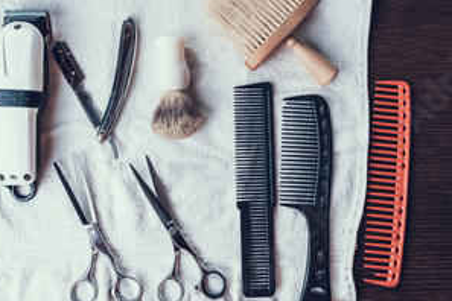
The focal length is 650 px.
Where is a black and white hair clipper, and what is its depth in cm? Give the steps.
Position in the image: (19, 98)
Endpoints: (15, 198), (22, 9)
Span in the image = √((22 − 15)² + (198 − 9)²) = 189 px
Actual span ≈ 16.3 cm
Distance from the camera = focal length × actual span ÷ span in the image = 650 × 16.3 ÷ 189 = 56.1 cm
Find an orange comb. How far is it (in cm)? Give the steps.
Position in the image: (387, 183)
Endpoints: (382, 285), (393, 81)
Span in the image = √((393 − 382)² + (285 − 81)²) = 204 px
Actual span ≈ 18.7 cm
Distance from the camera = focal length × actual span ÷ span in the image = 650 × 18.7 ÷ 204 = 59.6 cm
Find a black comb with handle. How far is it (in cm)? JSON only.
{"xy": [309, 196], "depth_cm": 59.0}
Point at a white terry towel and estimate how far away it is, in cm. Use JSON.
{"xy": [181, 166], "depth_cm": 59.6}
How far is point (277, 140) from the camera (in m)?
0.597
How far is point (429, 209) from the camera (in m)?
0.593
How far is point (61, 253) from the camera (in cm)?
58.9
